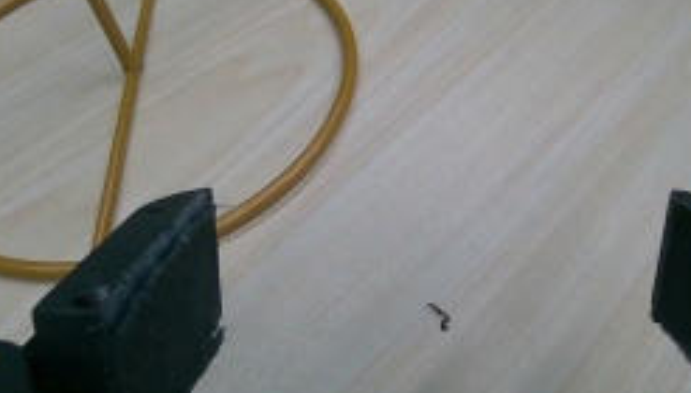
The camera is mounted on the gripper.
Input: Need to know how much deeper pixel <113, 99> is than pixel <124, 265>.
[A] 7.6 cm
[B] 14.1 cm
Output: B
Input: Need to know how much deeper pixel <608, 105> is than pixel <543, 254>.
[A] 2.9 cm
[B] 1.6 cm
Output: A
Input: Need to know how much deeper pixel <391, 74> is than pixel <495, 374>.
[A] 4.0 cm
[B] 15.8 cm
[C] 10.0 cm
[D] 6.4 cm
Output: D
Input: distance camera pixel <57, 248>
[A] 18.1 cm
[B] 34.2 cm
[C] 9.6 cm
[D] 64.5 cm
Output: A
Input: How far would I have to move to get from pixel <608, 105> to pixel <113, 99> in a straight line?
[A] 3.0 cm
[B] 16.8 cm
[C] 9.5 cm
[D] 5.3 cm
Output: B
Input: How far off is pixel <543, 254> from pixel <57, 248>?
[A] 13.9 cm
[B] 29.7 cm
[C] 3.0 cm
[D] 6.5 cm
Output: A
